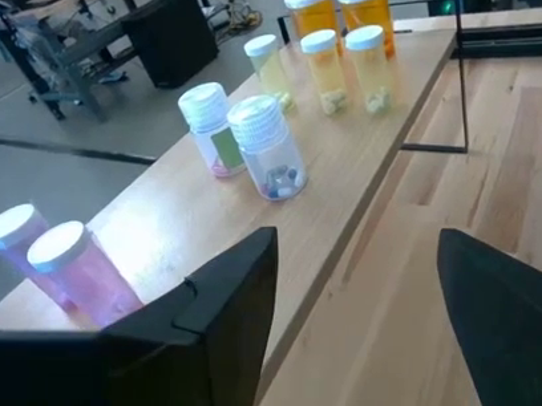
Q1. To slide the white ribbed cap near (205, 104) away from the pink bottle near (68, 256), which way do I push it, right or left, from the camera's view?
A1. right

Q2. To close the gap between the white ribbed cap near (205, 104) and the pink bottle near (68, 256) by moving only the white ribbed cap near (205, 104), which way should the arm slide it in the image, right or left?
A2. left

